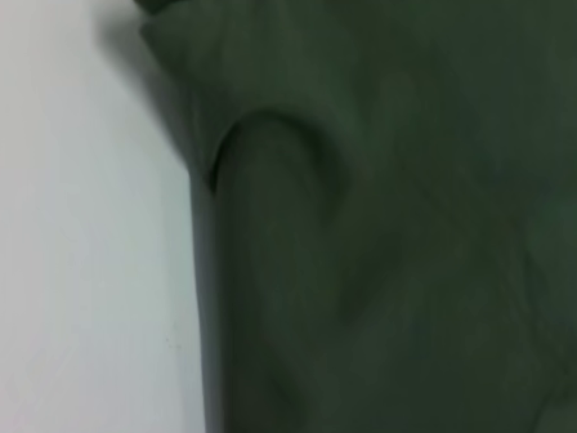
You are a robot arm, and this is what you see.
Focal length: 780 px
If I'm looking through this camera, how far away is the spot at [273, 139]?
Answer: around 21.1 centimeters
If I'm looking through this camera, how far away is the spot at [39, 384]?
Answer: around 17.4 centimeters
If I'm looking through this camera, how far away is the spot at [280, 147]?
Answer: around 21.2 centimeters
